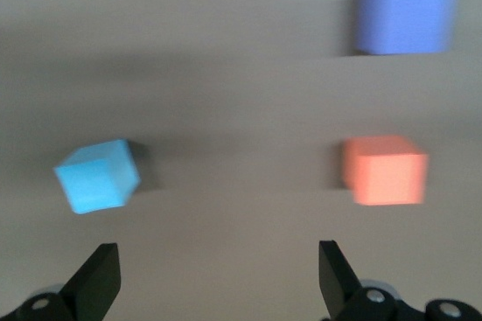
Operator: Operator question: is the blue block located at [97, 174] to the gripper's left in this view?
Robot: Yes
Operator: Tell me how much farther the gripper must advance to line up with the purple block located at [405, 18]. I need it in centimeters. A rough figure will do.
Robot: 16 centimeters or so.
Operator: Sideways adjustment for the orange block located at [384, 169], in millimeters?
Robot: Estimate: 167 millimeters right.
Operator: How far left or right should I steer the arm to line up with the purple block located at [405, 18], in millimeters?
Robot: Something like 164 millimeters right.
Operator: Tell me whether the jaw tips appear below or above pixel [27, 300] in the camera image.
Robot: The jaw tips appear above pixel [27, 300] in the camera image.
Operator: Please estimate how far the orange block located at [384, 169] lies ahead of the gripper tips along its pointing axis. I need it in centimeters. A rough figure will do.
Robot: Close to 20 centimeters.
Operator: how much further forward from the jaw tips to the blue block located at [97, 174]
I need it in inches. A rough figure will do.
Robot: About 8 inches, forward only.
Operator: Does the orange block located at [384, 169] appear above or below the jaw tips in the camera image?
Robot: The orange block located at [384, 169] appears above the jaw tips in the camera image.
